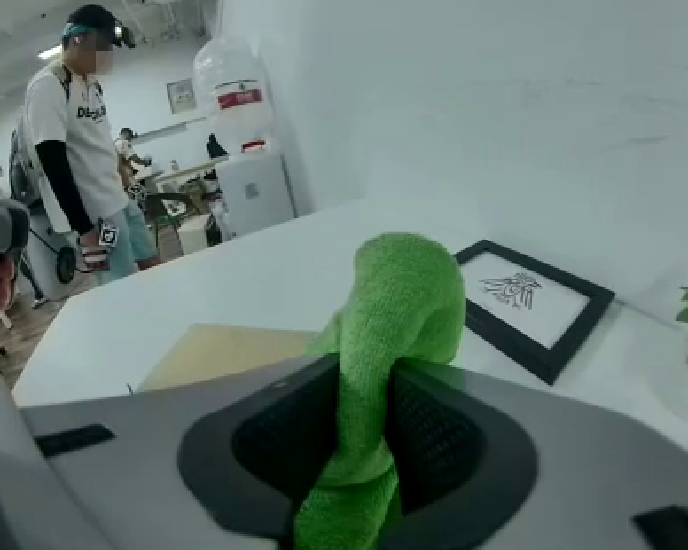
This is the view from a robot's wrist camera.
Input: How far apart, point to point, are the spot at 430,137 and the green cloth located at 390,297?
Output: 29.5 centimeters
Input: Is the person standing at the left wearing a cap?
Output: Yes, a dark cap
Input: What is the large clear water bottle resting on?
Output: A white water dispenser
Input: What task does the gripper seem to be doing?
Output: Wiping or tidying a table with a cloth
